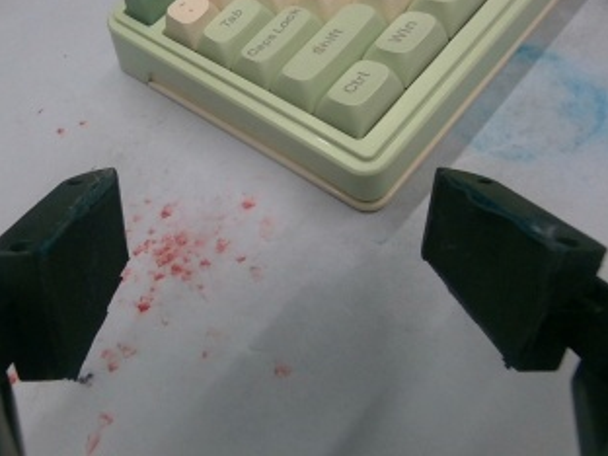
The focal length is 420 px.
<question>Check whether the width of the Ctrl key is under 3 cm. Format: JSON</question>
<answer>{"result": true}</answer>
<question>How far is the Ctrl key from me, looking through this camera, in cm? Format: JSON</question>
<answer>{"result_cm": 12.5}</answer>
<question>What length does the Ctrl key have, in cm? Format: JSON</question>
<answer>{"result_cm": 2.3}</answer>
